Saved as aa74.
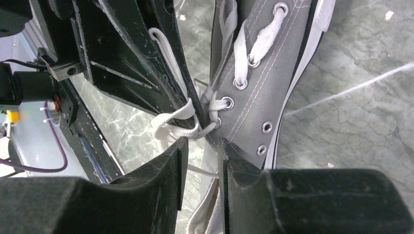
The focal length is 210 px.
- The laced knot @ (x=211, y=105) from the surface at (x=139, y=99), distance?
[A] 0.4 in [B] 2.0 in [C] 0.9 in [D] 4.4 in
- [B] 2.0 in
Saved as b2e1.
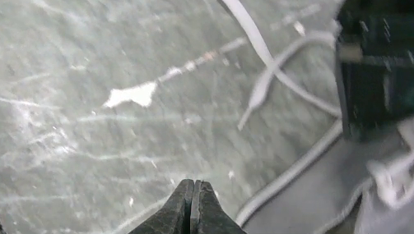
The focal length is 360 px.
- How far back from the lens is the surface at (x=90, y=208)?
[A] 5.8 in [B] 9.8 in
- [B] 9.8 in
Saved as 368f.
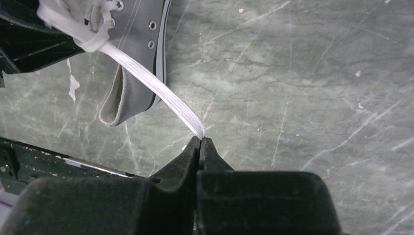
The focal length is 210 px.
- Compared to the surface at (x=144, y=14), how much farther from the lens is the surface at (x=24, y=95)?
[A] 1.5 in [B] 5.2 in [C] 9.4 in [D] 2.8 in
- [B] 5.2 in
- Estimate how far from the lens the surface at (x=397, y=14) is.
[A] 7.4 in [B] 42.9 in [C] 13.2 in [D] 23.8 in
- [A] 7.4 in
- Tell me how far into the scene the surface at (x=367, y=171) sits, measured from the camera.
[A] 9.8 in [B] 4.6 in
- [A] 9.8 in
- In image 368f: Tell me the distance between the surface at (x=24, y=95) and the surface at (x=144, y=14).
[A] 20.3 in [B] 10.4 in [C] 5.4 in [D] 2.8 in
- [B] 10.4 in
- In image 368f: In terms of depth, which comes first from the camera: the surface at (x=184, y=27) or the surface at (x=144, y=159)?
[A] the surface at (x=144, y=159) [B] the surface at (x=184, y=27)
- [B] the surface at (x=184, y=27)
